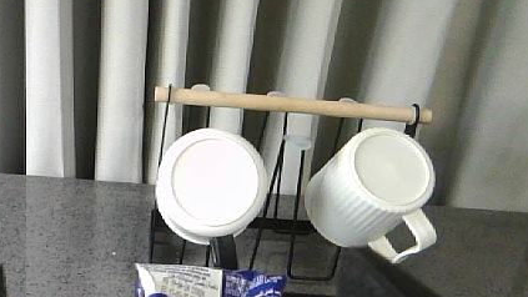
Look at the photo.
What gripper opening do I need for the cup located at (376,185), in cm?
That'd be about 10.0 centimeters.
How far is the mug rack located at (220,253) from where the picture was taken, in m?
0.484 meters, roughly.
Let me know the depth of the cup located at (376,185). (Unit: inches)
The cup located at (376,185) sits about 19.1 inches away.
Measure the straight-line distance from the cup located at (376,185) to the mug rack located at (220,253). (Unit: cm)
I'd say 13.5 centimeters.
